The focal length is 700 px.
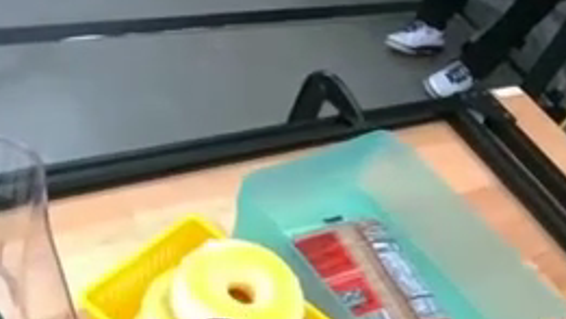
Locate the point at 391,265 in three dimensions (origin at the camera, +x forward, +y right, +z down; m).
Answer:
(0.598, 0.094, 0.092)

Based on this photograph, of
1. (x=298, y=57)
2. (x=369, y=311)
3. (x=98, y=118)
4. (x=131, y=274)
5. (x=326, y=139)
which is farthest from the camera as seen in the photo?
(x=298, y=57)

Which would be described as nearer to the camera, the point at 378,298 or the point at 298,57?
the point at 378,298

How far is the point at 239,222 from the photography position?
553mm

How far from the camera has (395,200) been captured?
0.660 meters

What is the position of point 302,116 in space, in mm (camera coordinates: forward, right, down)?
(759, 22, -45)

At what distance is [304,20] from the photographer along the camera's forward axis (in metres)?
2.718

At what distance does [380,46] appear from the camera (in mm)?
2783

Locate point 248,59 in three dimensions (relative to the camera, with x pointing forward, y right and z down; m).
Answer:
(2.395, -0.112, -0.327)

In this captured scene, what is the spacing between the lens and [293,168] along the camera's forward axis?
0.581 metres

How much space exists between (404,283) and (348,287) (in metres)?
0.057

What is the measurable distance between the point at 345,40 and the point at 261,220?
88.68 inches

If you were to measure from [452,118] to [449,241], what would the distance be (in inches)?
8.80

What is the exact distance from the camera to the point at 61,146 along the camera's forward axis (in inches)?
71.68

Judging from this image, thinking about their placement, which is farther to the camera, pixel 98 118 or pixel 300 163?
pixel 98 118

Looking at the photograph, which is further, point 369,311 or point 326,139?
point 326,139

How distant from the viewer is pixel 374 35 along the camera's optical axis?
9.279 ft

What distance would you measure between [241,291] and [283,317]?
3.4 cm

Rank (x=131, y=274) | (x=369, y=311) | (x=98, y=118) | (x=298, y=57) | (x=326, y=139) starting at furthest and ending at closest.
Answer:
(x=298, y=57) > (x=98, y=118) > (x=326, y=139) > (x=369, y=311) > (x=131, y=274)

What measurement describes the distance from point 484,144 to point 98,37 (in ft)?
5.398

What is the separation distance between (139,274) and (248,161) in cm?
20.4

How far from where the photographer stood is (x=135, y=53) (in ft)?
7.256

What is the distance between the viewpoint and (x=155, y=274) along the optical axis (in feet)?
1.615
